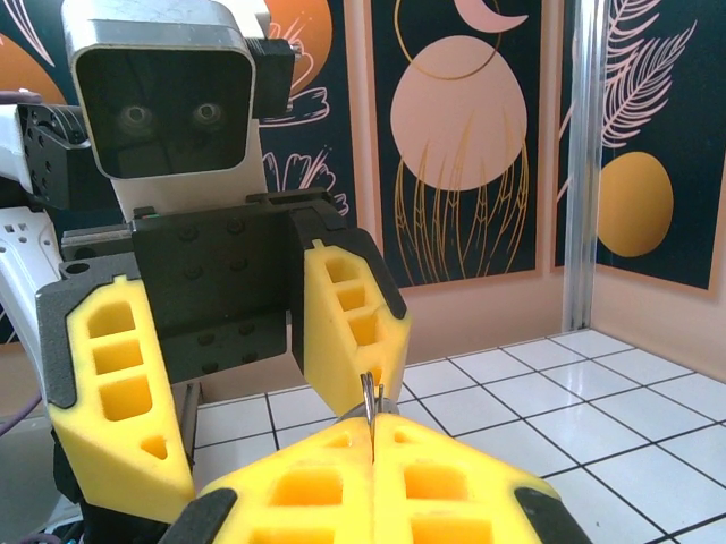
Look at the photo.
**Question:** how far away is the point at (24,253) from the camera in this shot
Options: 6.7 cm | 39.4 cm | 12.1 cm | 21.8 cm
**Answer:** 39.4 cm

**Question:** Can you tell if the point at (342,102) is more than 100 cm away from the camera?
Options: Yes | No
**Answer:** No

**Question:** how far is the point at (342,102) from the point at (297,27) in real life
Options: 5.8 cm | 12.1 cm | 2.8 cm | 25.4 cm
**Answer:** 12.1 cm

